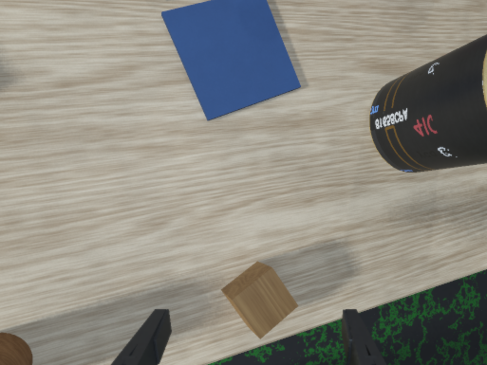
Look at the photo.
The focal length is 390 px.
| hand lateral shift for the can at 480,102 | right 11.2 cm |
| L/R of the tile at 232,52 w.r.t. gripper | left |
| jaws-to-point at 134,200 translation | left 7.8 cm, then up 1.4 cm, then forward 8.9 cm |
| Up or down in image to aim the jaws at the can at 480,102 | up |
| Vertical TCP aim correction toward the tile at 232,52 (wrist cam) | up |
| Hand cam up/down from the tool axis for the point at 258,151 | up |
